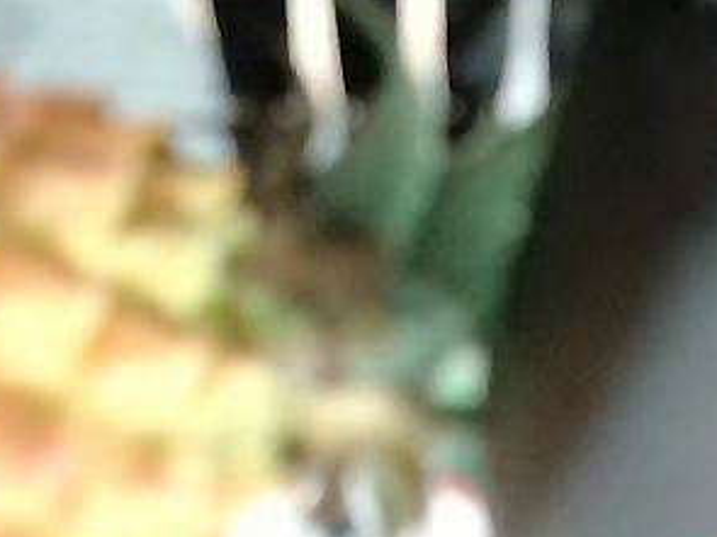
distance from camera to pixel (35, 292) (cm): 7.0
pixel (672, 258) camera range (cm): 4.0
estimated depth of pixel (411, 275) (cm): 8.3
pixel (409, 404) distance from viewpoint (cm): 7.8
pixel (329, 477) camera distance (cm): 8.1
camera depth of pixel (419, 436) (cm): 7.9
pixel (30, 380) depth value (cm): 7.0
